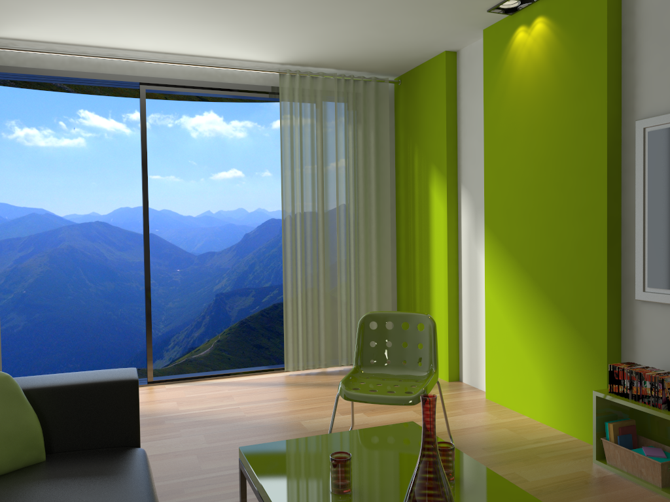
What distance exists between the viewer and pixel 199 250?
10.9m

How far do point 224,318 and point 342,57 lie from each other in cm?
722

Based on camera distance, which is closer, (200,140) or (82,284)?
(82,284)

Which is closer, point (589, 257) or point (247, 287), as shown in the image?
point (589, 257)

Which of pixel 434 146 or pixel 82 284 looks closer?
pixel 434 146

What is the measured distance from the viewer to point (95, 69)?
4488mm

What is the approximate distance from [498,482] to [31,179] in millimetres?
9764

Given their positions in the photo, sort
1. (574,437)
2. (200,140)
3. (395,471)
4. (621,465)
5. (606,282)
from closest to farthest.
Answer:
1. (395,471)
2. (621,465)
3. (606,282)
4. (574,437)
5. (200,140)

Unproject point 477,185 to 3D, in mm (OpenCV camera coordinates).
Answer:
(1080, -497, 4385)

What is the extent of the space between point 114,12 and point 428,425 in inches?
130

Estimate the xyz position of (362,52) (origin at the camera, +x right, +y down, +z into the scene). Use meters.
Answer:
(0.22, -1.57, 4.59)

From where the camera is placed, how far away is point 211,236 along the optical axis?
35.8ft

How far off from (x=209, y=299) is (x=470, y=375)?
7248mm

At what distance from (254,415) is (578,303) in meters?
2.16

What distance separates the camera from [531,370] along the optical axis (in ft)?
12.2

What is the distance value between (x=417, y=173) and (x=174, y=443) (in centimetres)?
295

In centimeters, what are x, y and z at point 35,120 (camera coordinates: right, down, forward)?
(-503, -219, 972)

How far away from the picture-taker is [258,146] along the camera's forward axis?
10964mm

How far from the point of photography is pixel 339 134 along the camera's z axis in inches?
201

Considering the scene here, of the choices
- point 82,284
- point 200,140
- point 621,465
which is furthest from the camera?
point 200,140

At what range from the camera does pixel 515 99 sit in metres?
3.80

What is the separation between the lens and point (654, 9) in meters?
2.93

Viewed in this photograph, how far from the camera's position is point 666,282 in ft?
9.43
